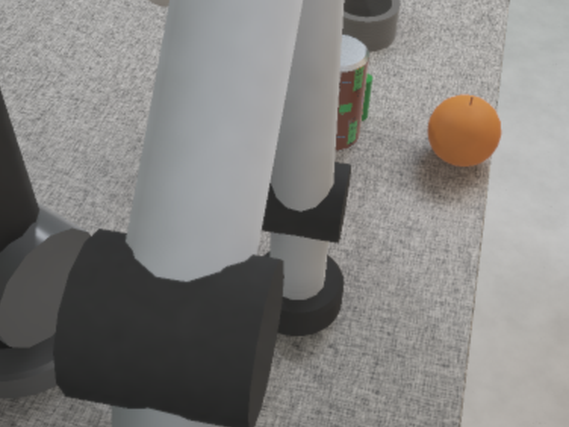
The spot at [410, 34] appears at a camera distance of one hundred thirteen centimetres.
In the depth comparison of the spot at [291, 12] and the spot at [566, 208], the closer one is the spot at [291, 12].
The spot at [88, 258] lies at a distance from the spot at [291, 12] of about twelve centimetres.
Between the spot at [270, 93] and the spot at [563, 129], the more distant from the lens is the spot at [563, 129].
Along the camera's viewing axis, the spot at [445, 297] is eighty-two centimetres out.
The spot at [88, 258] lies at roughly thirty-one centimetres from the camera.
